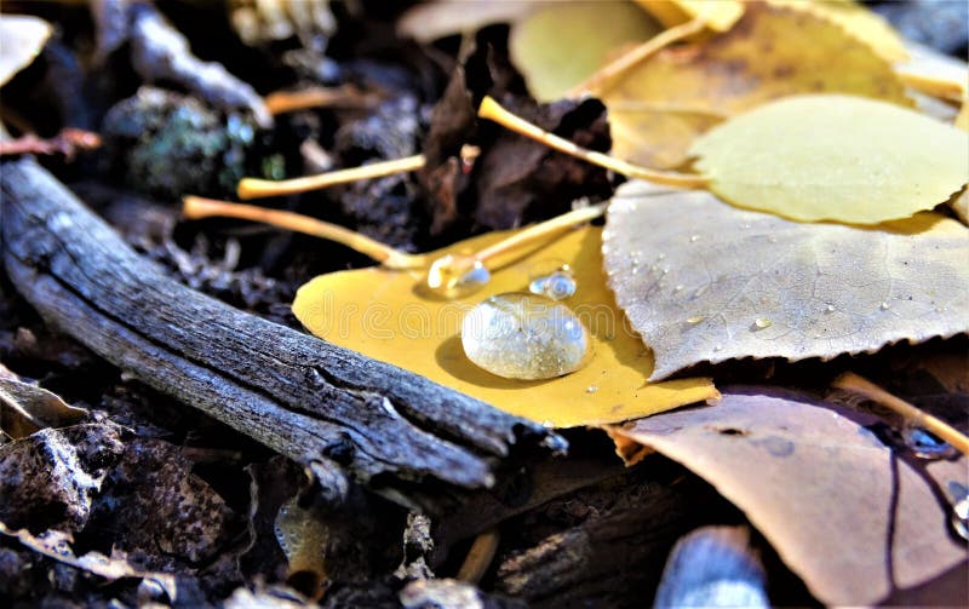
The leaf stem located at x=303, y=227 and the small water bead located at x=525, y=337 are 1.1 inches apart.
